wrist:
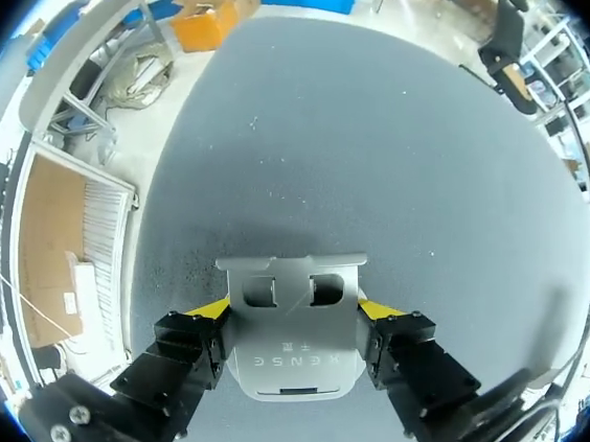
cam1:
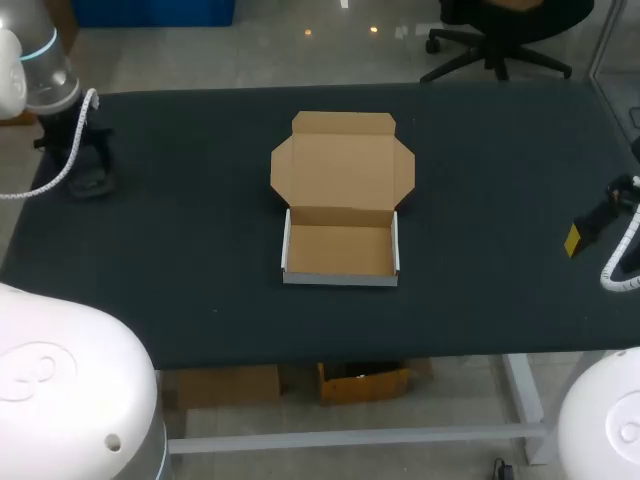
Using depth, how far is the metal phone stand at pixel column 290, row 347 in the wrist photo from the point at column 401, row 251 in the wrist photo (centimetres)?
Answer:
10.1
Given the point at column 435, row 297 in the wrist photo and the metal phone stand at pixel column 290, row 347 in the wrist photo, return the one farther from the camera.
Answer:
point at column 435, row 297 in the wrist photo
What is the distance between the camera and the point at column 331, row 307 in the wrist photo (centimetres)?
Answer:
9.4
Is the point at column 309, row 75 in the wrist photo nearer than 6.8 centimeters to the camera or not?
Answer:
no
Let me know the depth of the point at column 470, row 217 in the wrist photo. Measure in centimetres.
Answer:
14.9
